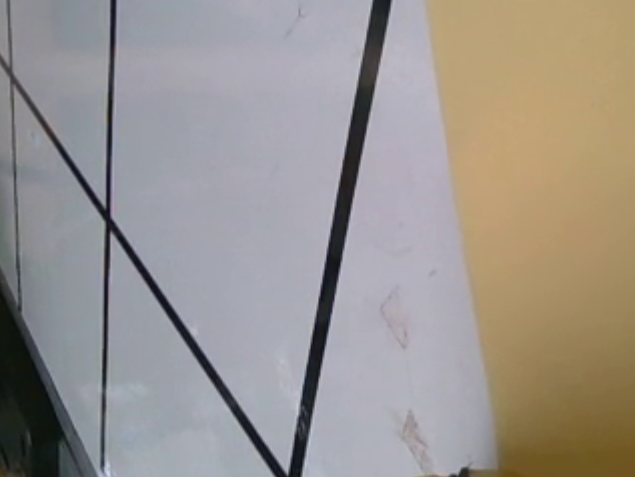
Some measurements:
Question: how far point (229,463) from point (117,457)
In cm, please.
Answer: 8.7 centimeters

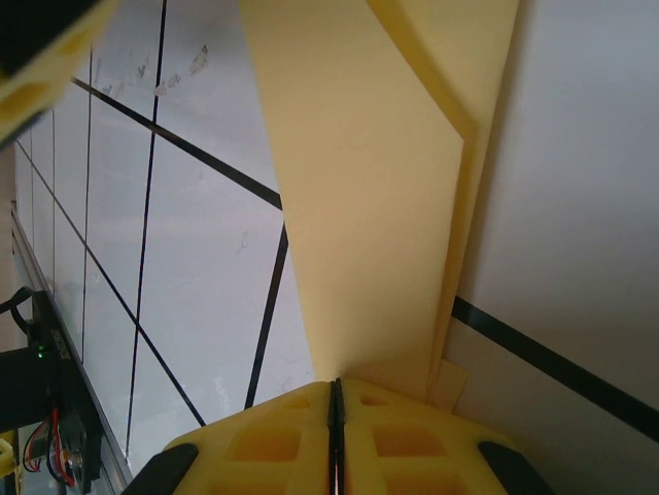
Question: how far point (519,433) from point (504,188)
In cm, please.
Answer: 4.2 centimeters

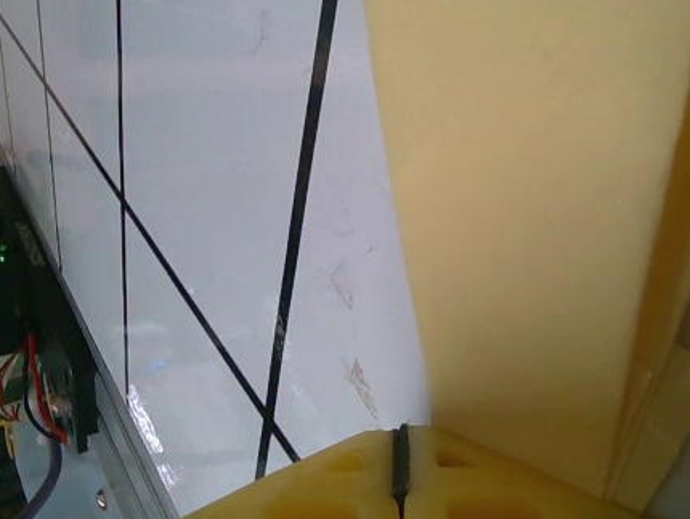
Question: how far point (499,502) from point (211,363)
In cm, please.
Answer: 11.3 centimeters

